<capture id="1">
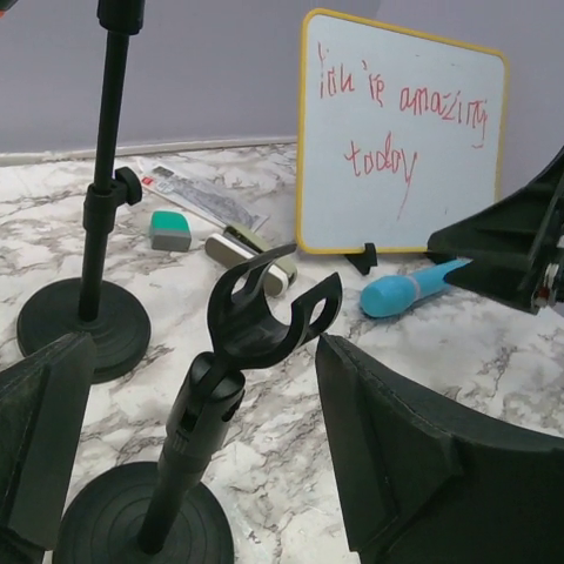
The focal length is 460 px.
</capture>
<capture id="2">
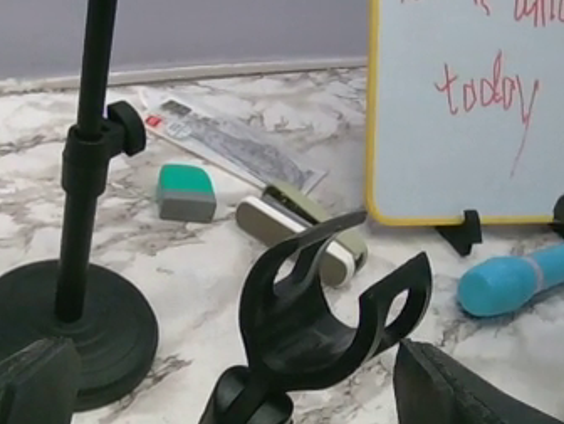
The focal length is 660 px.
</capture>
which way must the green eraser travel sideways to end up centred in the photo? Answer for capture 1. right
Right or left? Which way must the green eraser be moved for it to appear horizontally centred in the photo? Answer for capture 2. right
